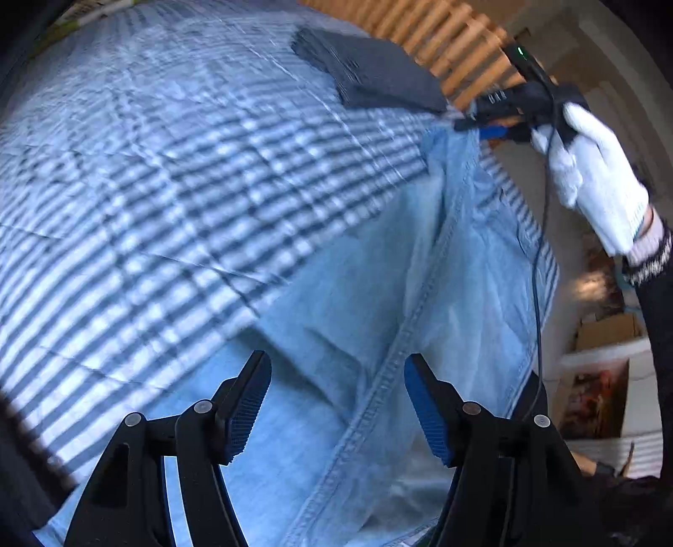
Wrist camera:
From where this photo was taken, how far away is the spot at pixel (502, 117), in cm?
~16.9 cm
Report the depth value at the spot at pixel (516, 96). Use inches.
~5.8 in
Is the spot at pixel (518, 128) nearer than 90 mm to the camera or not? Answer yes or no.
no
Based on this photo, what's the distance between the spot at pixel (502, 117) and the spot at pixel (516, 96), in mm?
~28 mm
